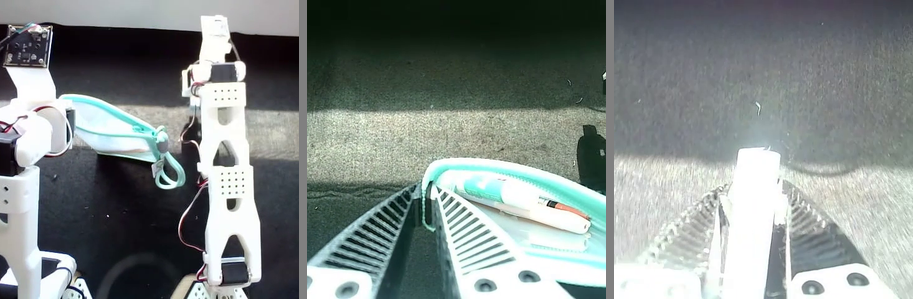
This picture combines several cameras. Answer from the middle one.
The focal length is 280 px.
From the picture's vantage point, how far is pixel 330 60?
0.336m

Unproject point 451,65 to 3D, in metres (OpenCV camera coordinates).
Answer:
(-0.006, -0.099, 0.334)

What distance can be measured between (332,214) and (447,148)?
0.463ft

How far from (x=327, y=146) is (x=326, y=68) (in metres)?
0.096

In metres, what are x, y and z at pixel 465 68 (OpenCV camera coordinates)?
(0.011, -0.095, 0.333)

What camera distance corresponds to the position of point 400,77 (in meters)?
0.331

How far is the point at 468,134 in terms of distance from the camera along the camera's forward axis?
0.314 m

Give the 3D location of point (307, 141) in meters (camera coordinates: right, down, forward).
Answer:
(-0.166, -0.009, 0.314)

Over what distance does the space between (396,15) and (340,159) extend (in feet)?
0.615

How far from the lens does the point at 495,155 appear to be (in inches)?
12.16

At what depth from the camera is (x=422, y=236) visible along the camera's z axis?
11.34 inches

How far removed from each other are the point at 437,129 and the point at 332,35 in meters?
0.175

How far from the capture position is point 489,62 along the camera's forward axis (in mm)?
334

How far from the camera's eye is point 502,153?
310 millimetres

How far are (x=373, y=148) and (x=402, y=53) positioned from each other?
0.391 feet

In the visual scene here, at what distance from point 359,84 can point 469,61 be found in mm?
132

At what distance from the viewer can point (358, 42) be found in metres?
0.342

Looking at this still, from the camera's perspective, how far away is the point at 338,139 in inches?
12.38
